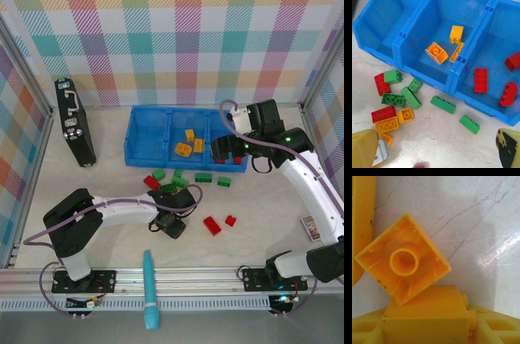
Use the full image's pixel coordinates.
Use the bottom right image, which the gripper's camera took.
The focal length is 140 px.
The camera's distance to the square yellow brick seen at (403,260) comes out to 3 in.
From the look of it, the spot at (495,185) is 3 in from the camera.
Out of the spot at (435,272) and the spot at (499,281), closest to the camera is the spot at (435,272).
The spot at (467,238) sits 3 in from the camera.
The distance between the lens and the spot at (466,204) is 3 in.
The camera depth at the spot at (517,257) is 3 in.
